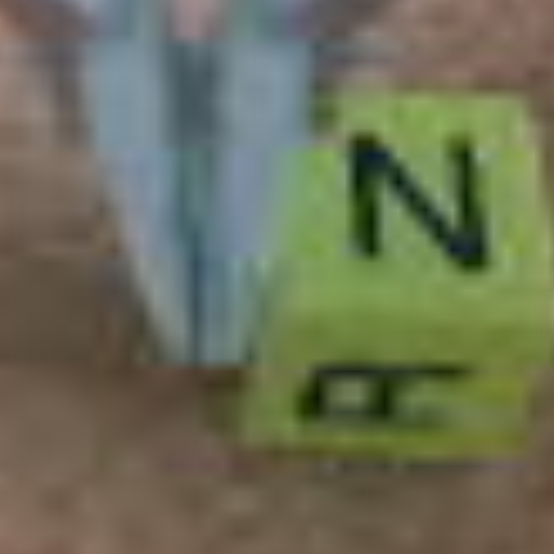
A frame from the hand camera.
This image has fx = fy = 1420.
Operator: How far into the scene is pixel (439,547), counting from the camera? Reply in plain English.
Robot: About 183 mm from the camera.
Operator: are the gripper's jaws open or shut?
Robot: they look shut, or very nearly, with just a thin gap between them.
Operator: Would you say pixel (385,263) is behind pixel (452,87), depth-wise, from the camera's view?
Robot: No.
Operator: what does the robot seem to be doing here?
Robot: it seems to be handling a lettered block, maybe about to pick it up or having just put it down.
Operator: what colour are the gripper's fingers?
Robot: they're a pale grey-blue.
